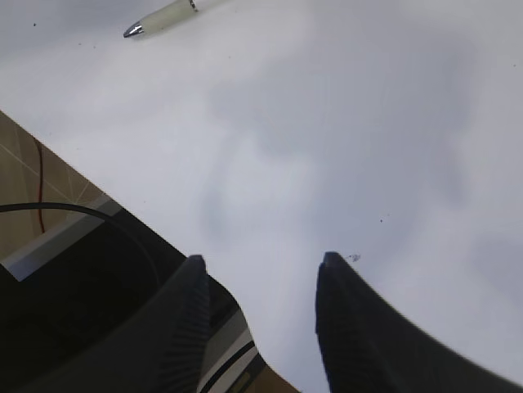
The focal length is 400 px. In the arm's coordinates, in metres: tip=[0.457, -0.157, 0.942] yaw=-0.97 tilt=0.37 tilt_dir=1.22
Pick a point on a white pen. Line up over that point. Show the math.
White pen: at (158, 22)
Where the gripper would land: (304, 189)
Offset right in the picture ≈ -0.103 m
Offset up in the picture ≈ 0.113 m
Picture right, in the arm's axes = (cos(yaw), sin(yaw)) = (cos(-0.97), sin(-0.97)) = (0.565, -0.825)
Picture up, in the arm's axes = (-sin(yaw), cos(yaw)) = (0.825, 0.565)
Move = offset right × picture right + offset up × picture up = -0.103 × (0.565, -0.825) + 0.113 × (0.825, 0.565) = (0.035, 0.149) m
Goal = tip + move = (0.457, -0.157) + (0.035, 0.149) = (0.492, -0.008) m
Distance to move = √(0.035² + 0.149²) = 0.153 m
Lined up already (within 0.02 m)? 0.153 ≥ 0.02, so no
